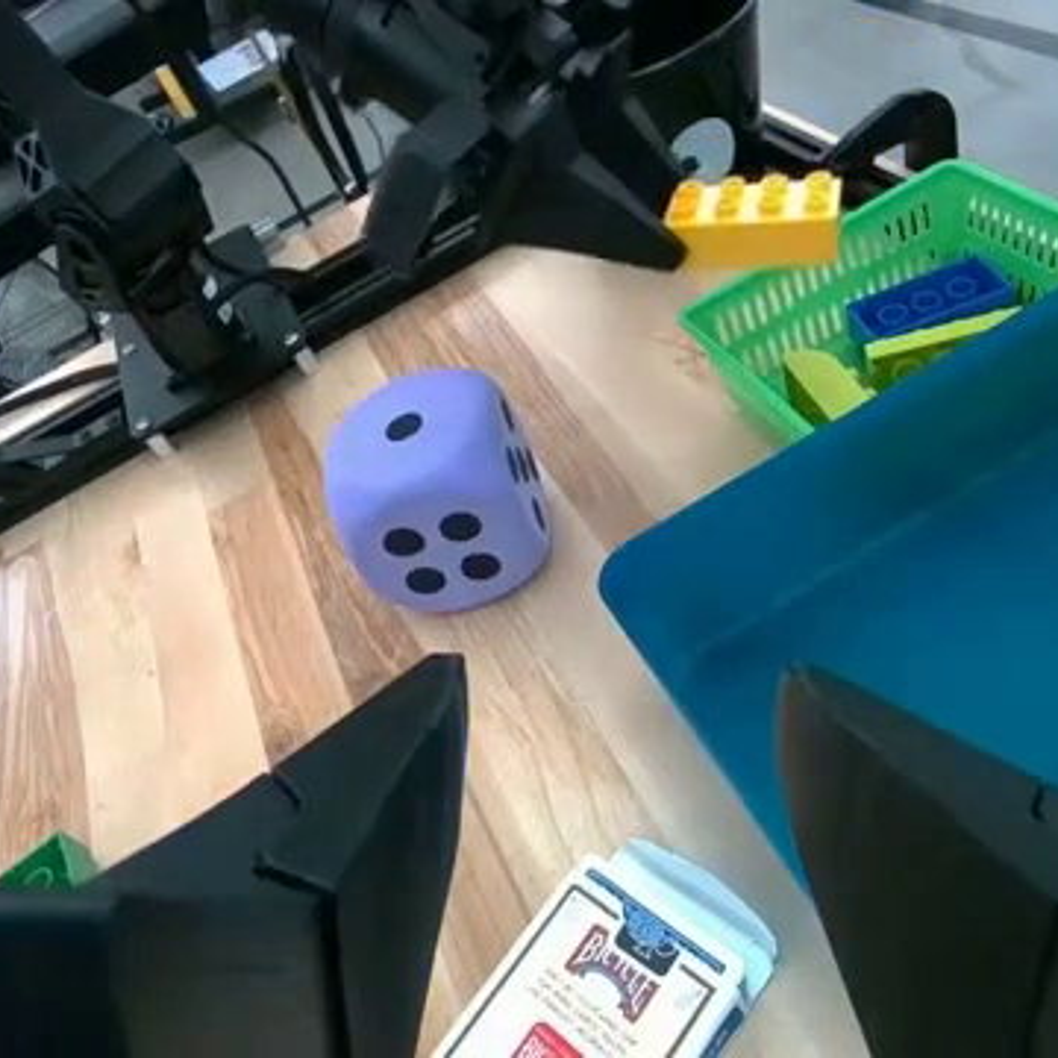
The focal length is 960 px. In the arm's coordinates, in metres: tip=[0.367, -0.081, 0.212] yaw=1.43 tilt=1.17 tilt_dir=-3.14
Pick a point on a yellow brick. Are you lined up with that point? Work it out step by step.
Yellow brick: at (750, 224)
Where the gripper would land if it went straight down: below the image
Offset right in the image: about 0.040 m
Offset up in the image: about 0.263 m
Image right, in the arm's axes = (cos(yaw), sin(yaw)) = (cos(1.43), sin(1.43)) = (0.140, 0.990)
Image up, in the arm's axes = (-sin(yaw), cos(yaw)) = (-0.990, 0.140)
Move = offset right * image right + offset up * image up = 0.040 * (0.140, 0.990) + 0.263 * (-0.990, 0.140) = (-0.255, 0.076) m
New position = tip + move = (0.367, -0.081) + (-0.255, 0.076) = (0.112, -0.005) m
Distance to move = sqrt((-0.255)^2 + 0.076^2) = 0.266 m
Lined up (within 0.02 m)? 0.266 >= 0.02, so no
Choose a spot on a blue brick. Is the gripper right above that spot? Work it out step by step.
Blue brick: at (959, 292)
Where the gripper would land if it went straight down: below the image
Offset right in the image: about 0.127 m
Offset up in the image: about 0.315 m
Image right, in the arm's axes = (cos(yaw), sin(yaw)) = (cos(1.43), sin(1.43)) = (0.140, 0.990)
Image up, in the arm's axes = (-sin(yaw), cos(yaw)) = (-0.990, 0.140)
Move = offset right * image right + offset up * image up = 0.127 * (0.140, 0.990) + 0.315 * (-0.990, 0.140) = (-0.294, 0.170) m
New position = tip + move = (0.367, -0.081) + (-0.294, 0.170) = (0.073, 0.089) m
Distance to move = sqrt((-0.294)^2 + 0.170^2) = 0.340 m
Lined up (within 0.02 m)? 0.340 >= 0.02, so no
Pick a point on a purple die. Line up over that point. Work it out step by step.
Purple die: at (430, 468)
Where the gripper would land if it went straight down: below the image
Offset right in the image: about -0.101 m
Offset up in the image: about 0.223 m
Image right, in the arm's axes = (cos(yaw), sin(yaw)) = (cos(1.43), sin(1.43)) = (0.140, 0.990)
Image up, in the arm's axes = (-sin(yaw), cos(yaw)) = (-0.990, 0.140)
Move = offset right * image right + offset up * image up = -0.101 * (0.140, 0.990) + 0.223 * (-0.990, 0.140) = (-0.235, -0.069) m
New position = tip + move = (0.367, -0.081) + (-0.235, -0.069) = (0.132, -0.150) m
Distance to move = sqrt((-0.235)^2 + (-0.069)^2) = 0.245 m
Lined up before moving (within 0.02 m)? 0.245 >= 0.02, so no
